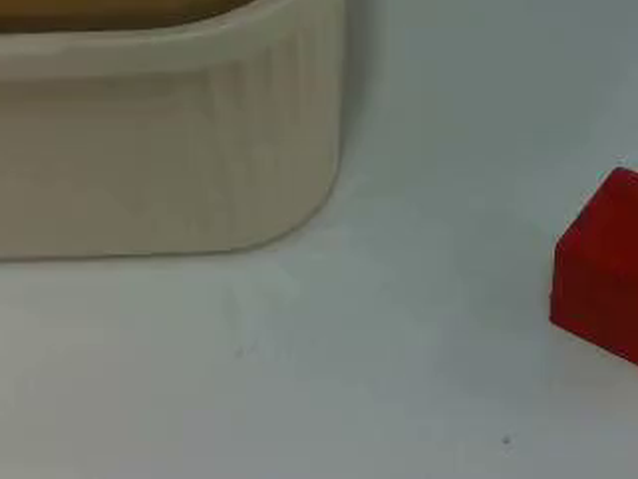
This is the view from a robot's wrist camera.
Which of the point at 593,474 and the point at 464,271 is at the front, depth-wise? point at 593,474
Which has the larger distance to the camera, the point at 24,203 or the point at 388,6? point at 388,6
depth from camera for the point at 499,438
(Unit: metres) 0.444
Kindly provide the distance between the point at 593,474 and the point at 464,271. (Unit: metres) 0.106
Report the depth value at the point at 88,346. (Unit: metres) 0.491
